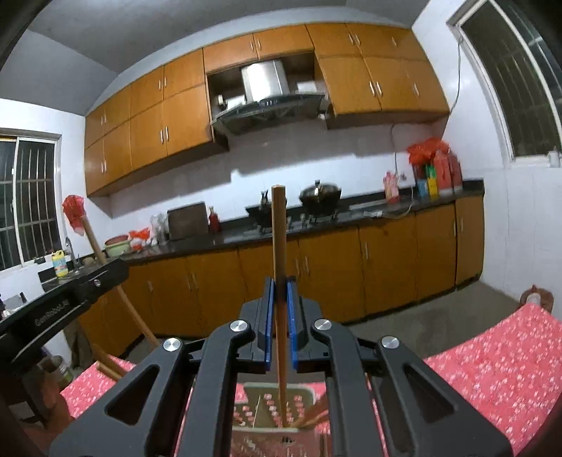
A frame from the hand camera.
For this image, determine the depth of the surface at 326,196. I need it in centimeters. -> Roughly 144.3 cm.
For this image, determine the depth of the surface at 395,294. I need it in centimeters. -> Roughly 130.2 cm.
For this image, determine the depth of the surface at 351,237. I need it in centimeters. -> Roughly 126.4 cm.
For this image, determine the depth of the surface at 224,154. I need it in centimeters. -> Roughly 181.8 cm.
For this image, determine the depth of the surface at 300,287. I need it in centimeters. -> Roughly 133.4 cm.
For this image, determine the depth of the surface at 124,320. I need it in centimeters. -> Roughly 135.9 cm.
